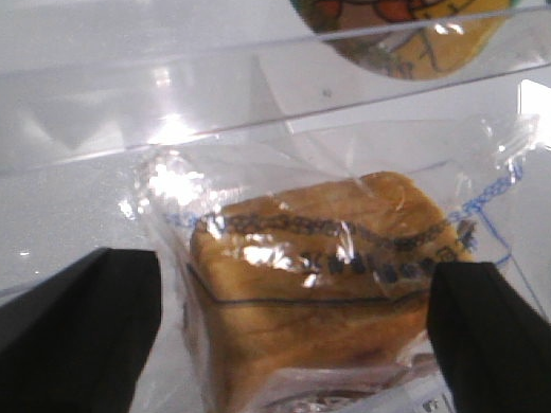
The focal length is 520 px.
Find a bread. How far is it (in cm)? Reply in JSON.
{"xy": [309, 277], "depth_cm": 11.9}
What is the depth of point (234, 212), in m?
0.126
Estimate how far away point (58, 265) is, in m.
0.280
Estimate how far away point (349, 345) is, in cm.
11.9
